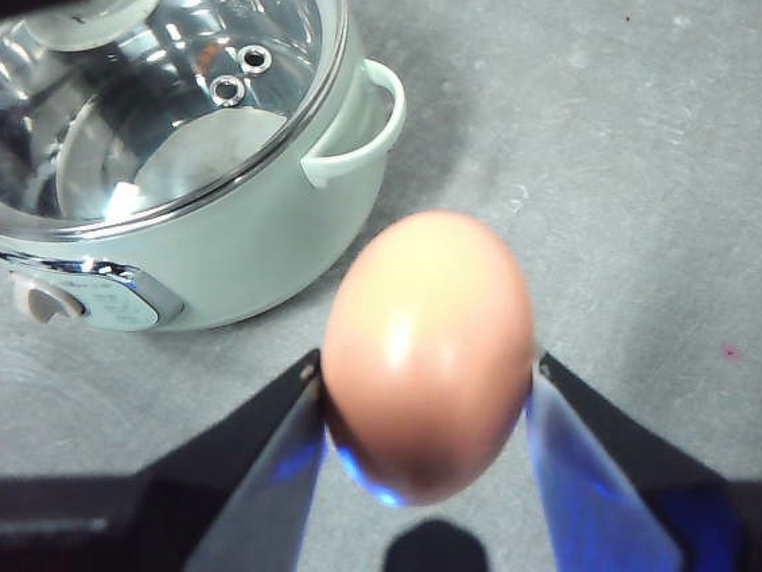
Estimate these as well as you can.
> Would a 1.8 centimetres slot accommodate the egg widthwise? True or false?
False
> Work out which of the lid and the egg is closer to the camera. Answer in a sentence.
The egg is closest.
